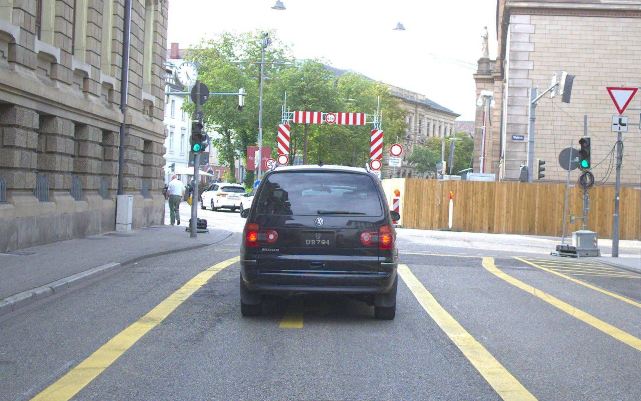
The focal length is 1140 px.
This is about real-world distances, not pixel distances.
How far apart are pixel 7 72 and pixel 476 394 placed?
43.6 feet

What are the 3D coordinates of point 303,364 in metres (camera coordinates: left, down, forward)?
(0.13, 1.42, 9.73)

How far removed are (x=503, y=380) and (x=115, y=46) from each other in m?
23.5

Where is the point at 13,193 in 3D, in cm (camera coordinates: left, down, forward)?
(556, -5, 2085)

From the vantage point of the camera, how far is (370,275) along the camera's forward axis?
12.0 metres

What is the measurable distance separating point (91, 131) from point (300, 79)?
5264 centimetres

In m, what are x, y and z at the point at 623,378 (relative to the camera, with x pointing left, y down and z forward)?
(-2.57, 1.52, 9.62)

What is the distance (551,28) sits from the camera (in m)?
48.9

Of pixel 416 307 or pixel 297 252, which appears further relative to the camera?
pixel 416 307

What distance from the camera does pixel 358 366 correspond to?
960cm

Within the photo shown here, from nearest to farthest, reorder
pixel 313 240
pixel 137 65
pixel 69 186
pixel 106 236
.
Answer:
1. pixel 313 240
2. pixel 69 186
3. pixel 106 236
4. pixel 137 65

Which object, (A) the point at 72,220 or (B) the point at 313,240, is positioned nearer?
(B) the point at 313,240

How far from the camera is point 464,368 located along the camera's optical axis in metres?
9.73

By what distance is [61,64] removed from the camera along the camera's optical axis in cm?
2416

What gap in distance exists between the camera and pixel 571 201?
43.7m

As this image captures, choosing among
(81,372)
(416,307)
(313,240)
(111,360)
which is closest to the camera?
(81,372)

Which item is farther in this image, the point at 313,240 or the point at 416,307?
the point at 416,307

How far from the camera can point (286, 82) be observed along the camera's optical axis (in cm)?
7886

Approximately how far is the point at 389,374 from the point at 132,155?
23428 millimetres

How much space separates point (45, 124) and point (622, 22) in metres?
32.4

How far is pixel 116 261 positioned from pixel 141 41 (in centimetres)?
1278

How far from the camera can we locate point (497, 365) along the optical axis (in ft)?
32.6

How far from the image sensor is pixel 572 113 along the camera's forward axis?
48.8 m
